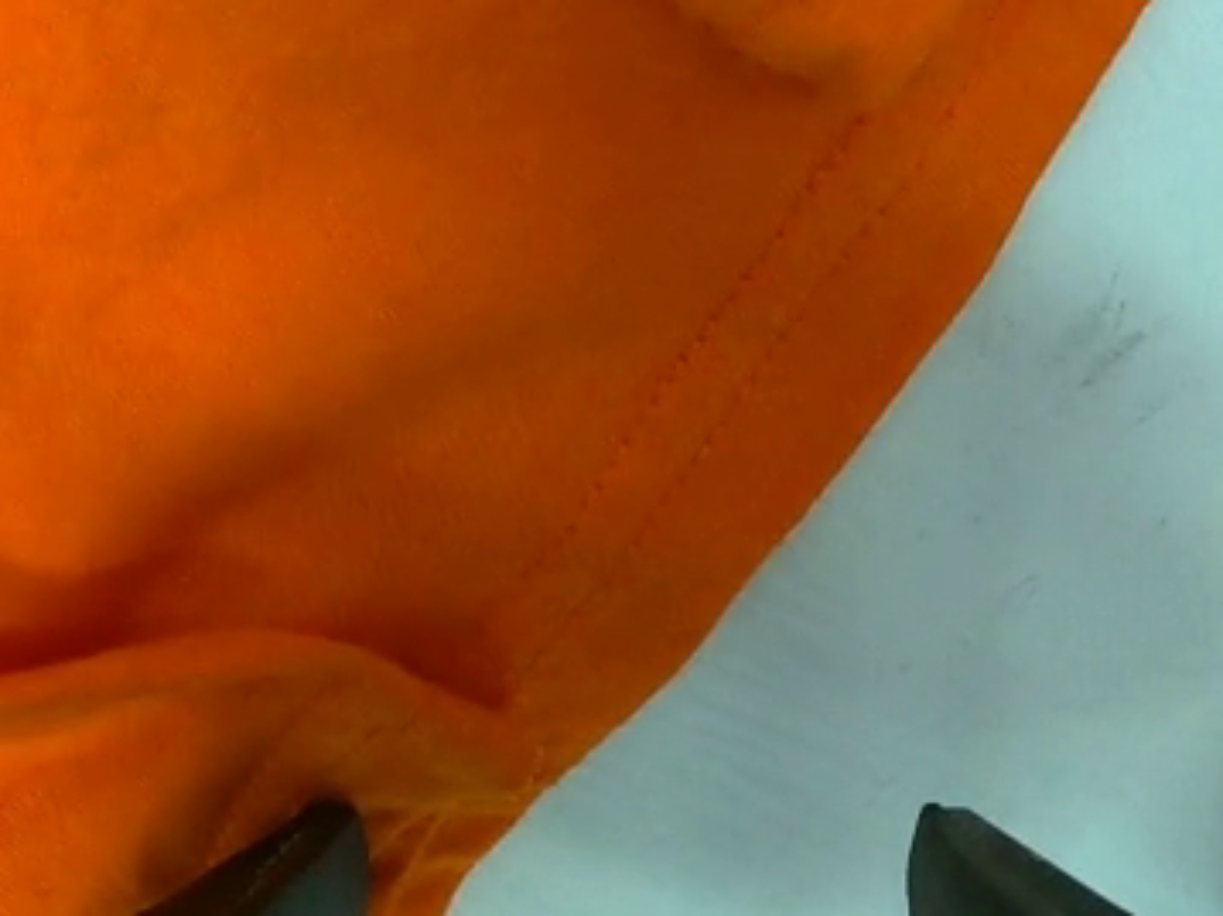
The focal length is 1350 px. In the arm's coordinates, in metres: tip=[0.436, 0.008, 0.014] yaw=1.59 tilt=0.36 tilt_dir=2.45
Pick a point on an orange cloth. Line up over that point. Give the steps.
Orange cloth: at (213, 326)
Where the gripper would land: (606, 762)
Gap right in the picture ≈ -0.034 m
Gap up in the picture ≈ 0.060 m
Picture right, in the arm's axes = (cos(yaw), sin(yaw)) = (cos(1.59), sin(1.59)) = (-0.019, 1.000)
Picture up, in the arm's axes = (-sin(yaw), cos(yaw)) = (-1.000, -0.019)
Move = gap right * picture right + gap up * picture up = -0.034 * (-0.019, 1.000) + 0.060 * (-1.000, -0.019) = (-0.059, -0.035) m
New position = tip + move = (0.436, 0.008) + (-0.059, -0.035) = (0.377, -0.027) m
Distance to move = sqrt((-0.059)^2 + (-0.035)^2) = 0.069 m
Lined up before moving (within 0.02 m)? 0.069 >= 0.02, so no
